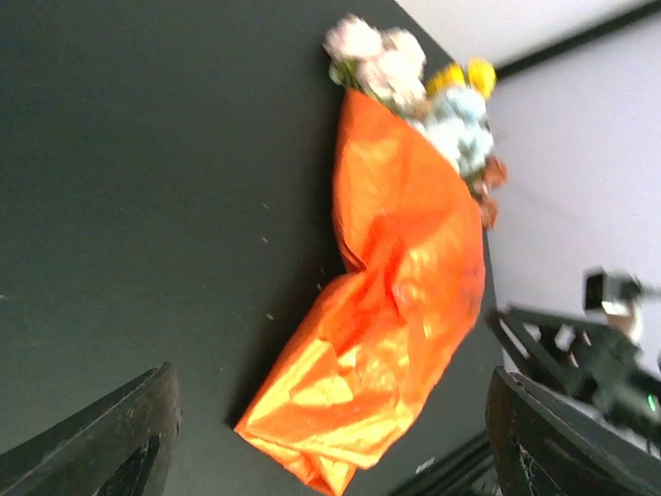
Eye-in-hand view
How far away from the viewer does the spot at pixel [610, 293] sit (cm)? Answer in JSON.

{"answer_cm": 37.2}

Is the spot at pixel [365, 165] further back in the scene than the spot at pixel [244, 148]? Answer in JSON.

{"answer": true}

Which is the far one, the spot at pixel [321, 410] or the spot at pixel [34, 377]? Answer in JSON.

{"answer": "spot at pixel [321, 410]"}

Depth to the spot at pixel [35, 337], please. Use cm. Answer in JSON.

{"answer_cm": 22.8}

Does the spot at pixel [358, 452] lie beyond 60 cm of the camera? Answer in JSON.

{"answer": false}

Judging from the image, how far is the spot at pixel [358, 452] from the spot at pixel [321, 410] (cm)? Answer in JSON.

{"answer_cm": 4.6}

